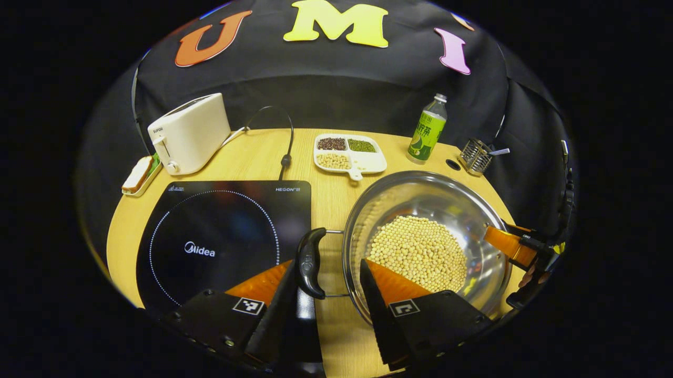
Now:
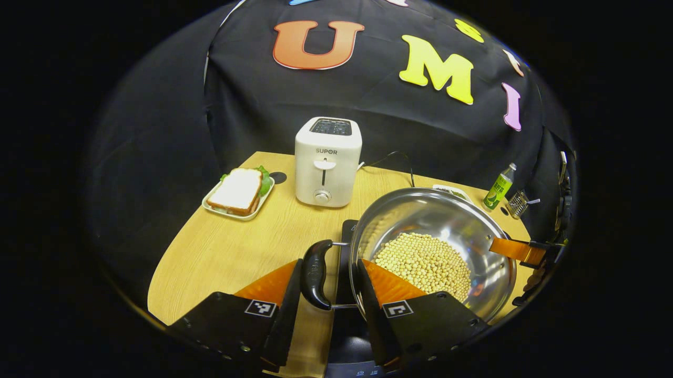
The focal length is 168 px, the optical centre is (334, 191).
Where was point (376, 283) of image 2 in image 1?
on the gripper
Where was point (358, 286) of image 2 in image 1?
on the gripper
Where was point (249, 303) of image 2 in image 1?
on the gripper
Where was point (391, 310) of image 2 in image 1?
on the gripper
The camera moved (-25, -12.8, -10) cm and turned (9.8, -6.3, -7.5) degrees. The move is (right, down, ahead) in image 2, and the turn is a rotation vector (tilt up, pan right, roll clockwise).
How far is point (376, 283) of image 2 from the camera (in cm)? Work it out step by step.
Same point in image 1: it moves with the camera, so can't triangulate
Estimated depth ≈ 10.7 cm
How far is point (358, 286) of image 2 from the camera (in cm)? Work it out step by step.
Same point in image 1: it moves with the camera, so can't triangulate
Estimated depth ≈ 11.8 cm
